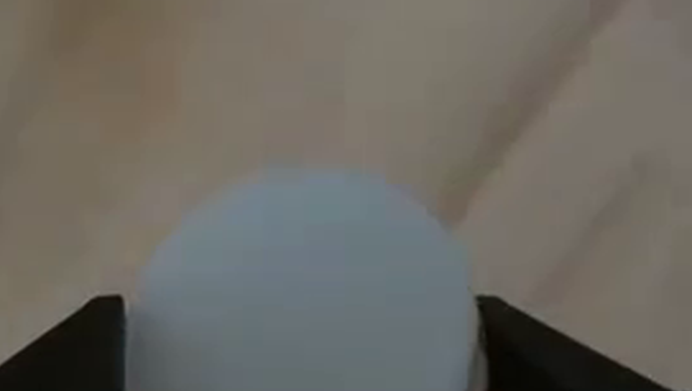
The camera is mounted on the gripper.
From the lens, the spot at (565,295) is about 29.6 cm away.
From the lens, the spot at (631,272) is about 30.4 cm away.
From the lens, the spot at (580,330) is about 30.8 cm away.
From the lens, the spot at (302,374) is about 9.5 cm away.
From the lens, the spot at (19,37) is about 17.8 cm away.
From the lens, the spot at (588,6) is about 24.2 cm away.
